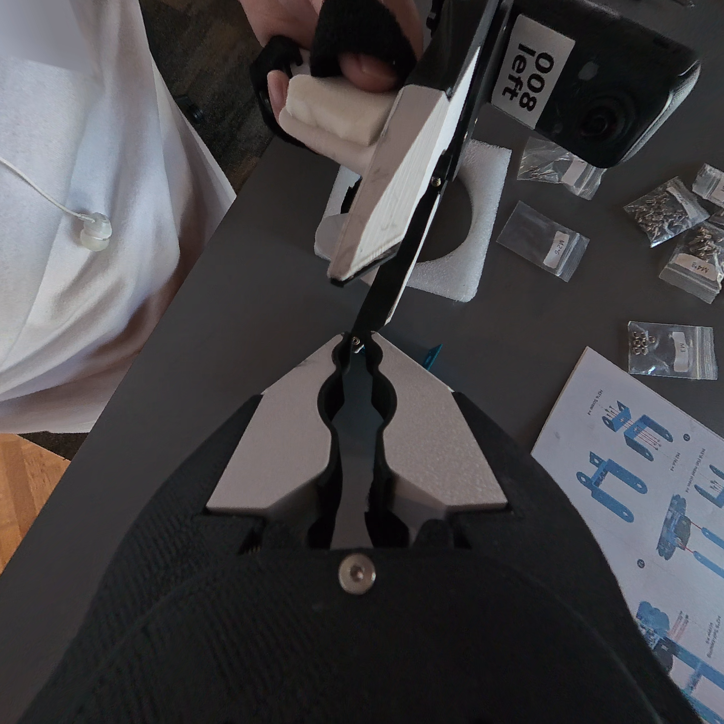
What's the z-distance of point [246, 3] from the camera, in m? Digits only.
0.145

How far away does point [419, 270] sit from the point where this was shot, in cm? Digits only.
20.9

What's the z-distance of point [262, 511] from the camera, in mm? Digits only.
63

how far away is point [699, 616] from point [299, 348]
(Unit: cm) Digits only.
31.2

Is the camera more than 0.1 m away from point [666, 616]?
Yes

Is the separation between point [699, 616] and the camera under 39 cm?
Yes

